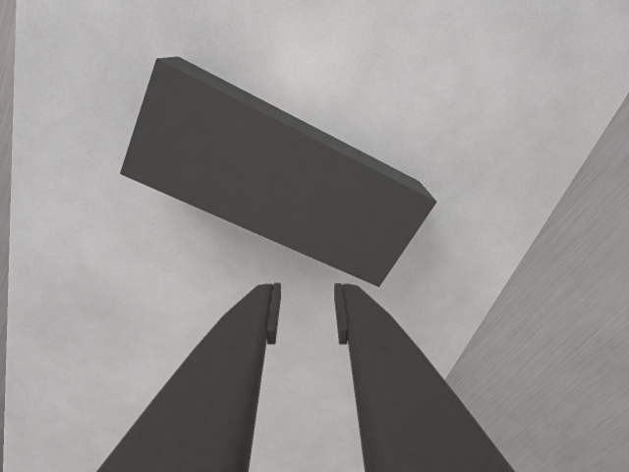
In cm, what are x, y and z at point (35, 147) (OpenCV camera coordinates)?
(-12.4, -4.0, 17.8)

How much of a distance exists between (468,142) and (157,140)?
133 millimetres

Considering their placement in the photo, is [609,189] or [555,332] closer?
[609,189]

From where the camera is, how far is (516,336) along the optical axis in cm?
23.6

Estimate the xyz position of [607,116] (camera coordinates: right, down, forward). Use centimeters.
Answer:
(13.2, -5.4, 18.0)

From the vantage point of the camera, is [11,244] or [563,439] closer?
[11,244]

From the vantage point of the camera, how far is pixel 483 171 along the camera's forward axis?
0.19m

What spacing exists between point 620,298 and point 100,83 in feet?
0.94

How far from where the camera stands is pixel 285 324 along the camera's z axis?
0.736ft

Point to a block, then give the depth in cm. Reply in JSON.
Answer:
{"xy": [271, 172], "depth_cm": 15.8}

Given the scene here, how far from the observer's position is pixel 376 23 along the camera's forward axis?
0.16 metres

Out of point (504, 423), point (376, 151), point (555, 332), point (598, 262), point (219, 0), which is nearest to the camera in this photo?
point (219, 0)

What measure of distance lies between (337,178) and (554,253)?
13.4 centimetres

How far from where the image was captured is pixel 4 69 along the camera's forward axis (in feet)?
0.55

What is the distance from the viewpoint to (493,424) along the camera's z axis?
0.27m

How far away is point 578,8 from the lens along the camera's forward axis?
16.1 centimetres

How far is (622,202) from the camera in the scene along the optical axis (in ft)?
0.66

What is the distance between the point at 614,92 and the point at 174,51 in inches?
7.46
